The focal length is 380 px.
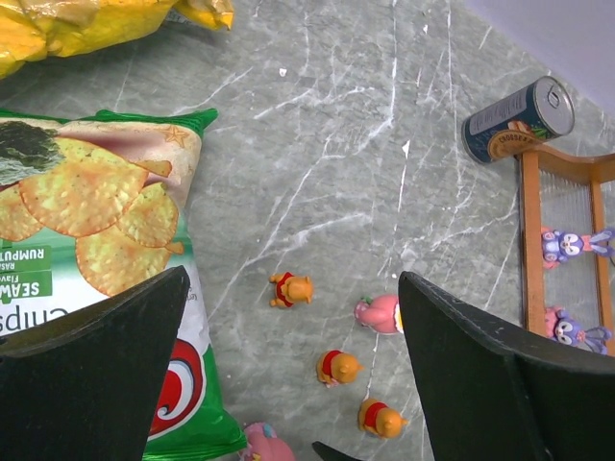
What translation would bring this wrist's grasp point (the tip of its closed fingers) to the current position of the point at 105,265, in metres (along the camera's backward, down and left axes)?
(-0.075, 0.002, 0.115)

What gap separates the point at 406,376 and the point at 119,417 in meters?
0.369

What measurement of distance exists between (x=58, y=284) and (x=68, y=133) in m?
0.095

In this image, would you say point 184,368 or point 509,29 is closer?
point 184,368

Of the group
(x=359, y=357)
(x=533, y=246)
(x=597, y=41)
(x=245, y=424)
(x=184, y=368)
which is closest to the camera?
(x=184, y=368)

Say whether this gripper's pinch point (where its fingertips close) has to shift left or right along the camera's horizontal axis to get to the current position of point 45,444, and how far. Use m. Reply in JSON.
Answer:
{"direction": "left", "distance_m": 0.045}

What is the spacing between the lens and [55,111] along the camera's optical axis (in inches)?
12.02

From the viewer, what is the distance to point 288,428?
0.346m

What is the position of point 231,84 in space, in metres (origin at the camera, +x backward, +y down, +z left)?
(-0.379, -0.150, 0.076)

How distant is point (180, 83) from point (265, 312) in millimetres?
233

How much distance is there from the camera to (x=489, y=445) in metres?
0.076

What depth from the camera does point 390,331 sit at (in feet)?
1.167

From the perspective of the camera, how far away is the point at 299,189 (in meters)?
0.392

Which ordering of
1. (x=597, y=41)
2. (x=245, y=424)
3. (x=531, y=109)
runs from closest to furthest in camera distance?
(x=245, y=424), (x=531, y=109), (x=597, y=41)

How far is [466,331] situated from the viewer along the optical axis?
0.085 meters

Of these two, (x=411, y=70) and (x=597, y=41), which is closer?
(x=411, y=70)

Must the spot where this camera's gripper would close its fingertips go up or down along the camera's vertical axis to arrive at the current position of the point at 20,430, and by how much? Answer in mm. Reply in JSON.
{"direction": "down", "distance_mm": 18}

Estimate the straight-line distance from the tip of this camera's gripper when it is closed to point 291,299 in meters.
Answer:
0.183

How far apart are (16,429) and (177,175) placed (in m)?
0.217

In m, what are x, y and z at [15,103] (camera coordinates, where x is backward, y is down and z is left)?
(-0.294, -0.103, 0.230)

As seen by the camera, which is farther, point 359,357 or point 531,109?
point 531,109

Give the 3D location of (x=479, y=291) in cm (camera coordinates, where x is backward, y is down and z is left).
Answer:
(-48.2, 7.5, -22.4)

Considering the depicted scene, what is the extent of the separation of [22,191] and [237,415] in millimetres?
240

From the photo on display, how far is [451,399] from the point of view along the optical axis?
3.68 inches

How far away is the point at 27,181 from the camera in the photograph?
0.725ft

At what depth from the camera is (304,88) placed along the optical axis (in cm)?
41.7

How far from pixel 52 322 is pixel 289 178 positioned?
0.313 meters
